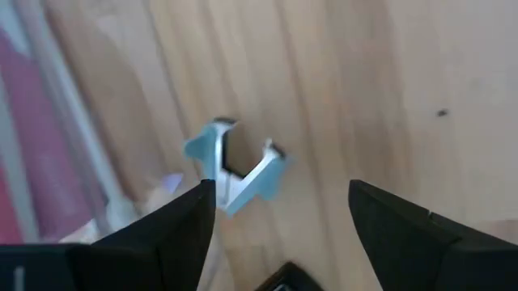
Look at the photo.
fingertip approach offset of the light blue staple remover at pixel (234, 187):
2.8 centimeters
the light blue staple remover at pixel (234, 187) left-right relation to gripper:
left
